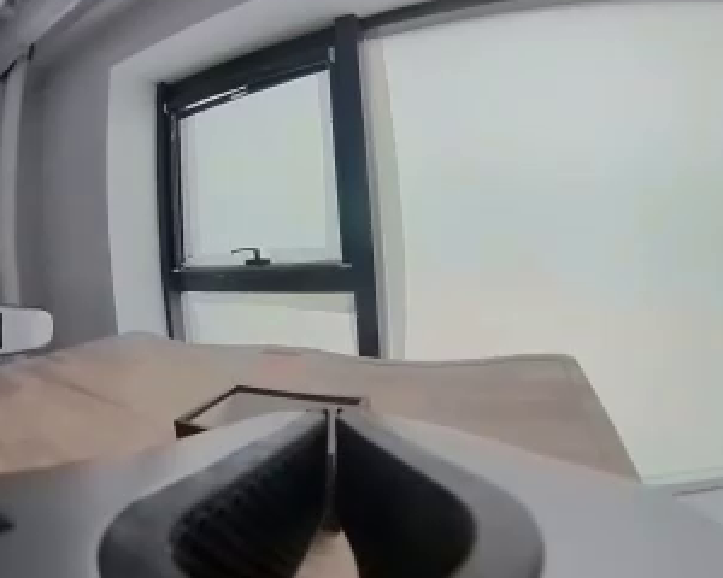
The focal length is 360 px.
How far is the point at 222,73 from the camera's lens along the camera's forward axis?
1.276 metres

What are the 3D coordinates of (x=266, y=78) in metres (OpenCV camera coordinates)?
(-0.361, -0.805, 1.215)

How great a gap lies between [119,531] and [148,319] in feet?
5.282

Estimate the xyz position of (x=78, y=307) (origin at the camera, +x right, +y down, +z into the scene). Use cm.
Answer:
(-124.5, 11.9, 135.5)

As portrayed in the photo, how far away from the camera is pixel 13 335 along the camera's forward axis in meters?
0.149

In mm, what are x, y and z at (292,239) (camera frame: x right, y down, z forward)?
(-260, -185, 1353)

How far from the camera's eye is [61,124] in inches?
50.30

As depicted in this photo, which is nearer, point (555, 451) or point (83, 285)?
point (555, 451)

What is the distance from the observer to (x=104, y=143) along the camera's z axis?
1170 mm

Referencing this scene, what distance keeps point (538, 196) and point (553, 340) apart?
46.0 centimetres

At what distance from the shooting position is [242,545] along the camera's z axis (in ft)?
0.231

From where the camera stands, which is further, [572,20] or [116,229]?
[116,229]

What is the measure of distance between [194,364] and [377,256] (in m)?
0.642

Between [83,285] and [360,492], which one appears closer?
[360,492]

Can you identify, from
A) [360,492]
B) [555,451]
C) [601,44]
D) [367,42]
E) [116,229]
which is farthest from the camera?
[116,229]

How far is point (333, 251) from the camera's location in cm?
130.3

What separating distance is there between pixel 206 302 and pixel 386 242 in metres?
0.851

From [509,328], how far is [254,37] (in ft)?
4.531

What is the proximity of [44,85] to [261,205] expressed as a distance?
146.4 centimetres

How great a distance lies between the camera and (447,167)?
3.712 ft

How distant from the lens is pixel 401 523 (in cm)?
8.0

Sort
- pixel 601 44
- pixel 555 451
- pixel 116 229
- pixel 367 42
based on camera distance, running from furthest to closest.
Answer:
pixel 116 229
pixel 367 42
pixel 601 44
pixel 555 451

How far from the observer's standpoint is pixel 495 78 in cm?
102.6
